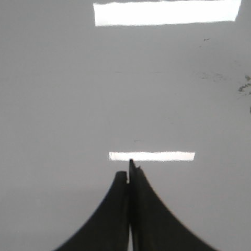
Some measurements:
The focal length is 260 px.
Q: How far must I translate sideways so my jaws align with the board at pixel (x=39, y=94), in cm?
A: Left 13 centimetres.
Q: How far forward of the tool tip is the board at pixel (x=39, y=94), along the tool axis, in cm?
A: 25 centimetres.
